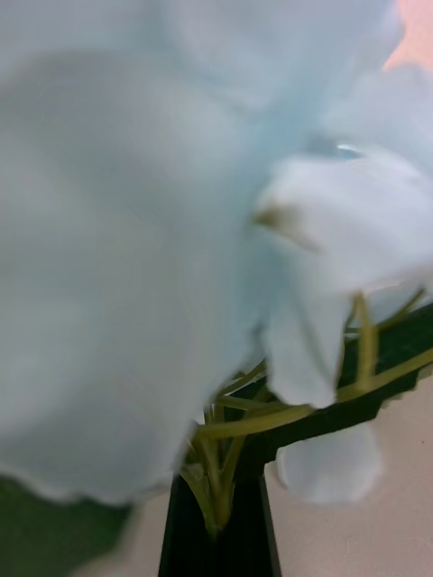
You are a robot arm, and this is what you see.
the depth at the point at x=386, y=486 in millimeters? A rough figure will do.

Somewhere near 118 mm.

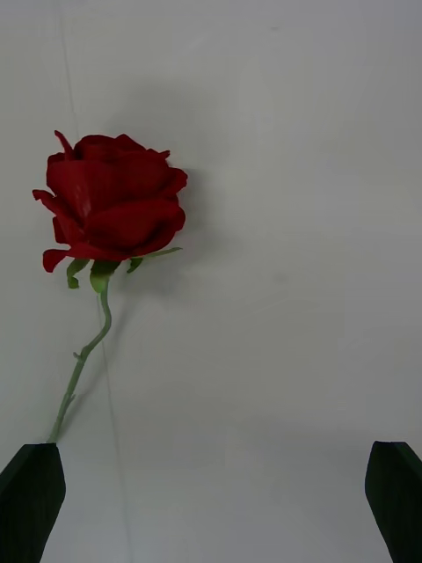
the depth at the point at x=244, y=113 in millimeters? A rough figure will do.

Somewhere near 201 mm.

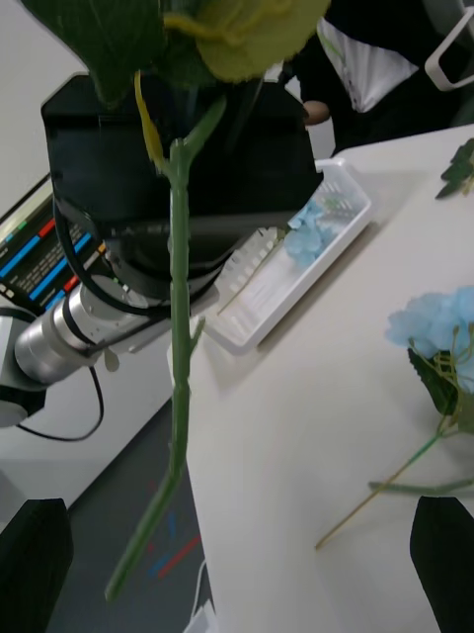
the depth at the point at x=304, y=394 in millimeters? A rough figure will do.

Somewhere near 523 mm.

